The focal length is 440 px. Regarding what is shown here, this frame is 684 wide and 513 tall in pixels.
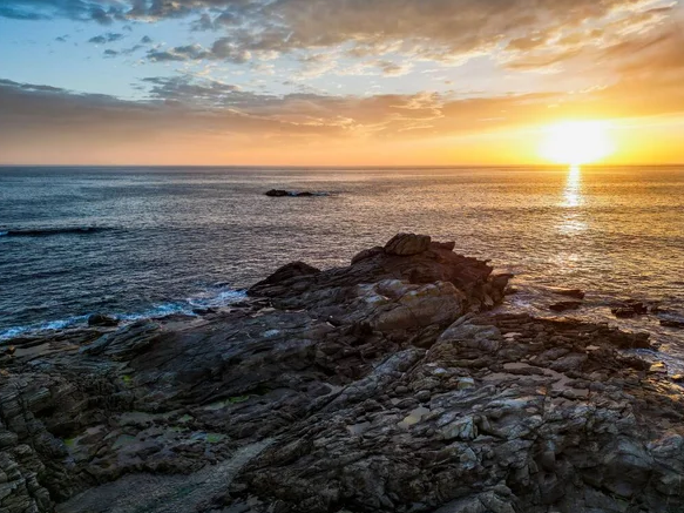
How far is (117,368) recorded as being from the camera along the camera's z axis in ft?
95.6

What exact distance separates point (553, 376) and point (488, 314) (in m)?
11.7

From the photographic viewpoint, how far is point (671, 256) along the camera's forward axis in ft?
195

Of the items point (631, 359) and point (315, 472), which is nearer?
point (315, 472)

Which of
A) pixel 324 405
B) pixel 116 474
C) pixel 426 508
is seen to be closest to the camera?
pixel 426 508

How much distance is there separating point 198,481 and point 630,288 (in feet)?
152

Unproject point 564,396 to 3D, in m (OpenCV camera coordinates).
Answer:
(10.49, 6.58, 20.46)

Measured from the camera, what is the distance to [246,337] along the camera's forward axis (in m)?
31.6

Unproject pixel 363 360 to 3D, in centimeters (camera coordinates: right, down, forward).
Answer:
(144, 709, 2959)

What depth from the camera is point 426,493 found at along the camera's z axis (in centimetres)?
1614

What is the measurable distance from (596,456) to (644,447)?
1.88 metres

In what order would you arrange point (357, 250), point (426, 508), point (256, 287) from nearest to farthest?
point (426, 508) < point (256, 287) < point (357, 250)

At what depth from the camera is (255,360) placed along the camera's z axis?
28.4 metres

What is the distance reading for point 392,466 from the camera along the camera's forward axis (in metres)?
17.1

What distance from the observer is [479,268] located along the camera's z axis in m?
47.6

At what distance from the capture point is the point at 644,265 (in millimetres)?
55292

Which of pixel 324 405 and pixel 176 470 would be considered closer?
pixel 176 470

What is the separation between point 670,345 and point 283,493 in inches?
1180

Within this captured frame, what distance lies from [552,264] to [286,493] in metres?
51.4

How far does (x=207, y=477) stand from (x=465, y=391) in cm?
1261

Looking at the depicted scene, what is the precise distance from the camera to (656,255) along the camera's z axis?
6080cm

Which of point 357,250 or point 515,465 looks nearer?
point 515,465

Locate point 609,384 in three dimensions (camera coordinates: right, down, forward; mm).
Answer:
(13709, 6560, 22253)
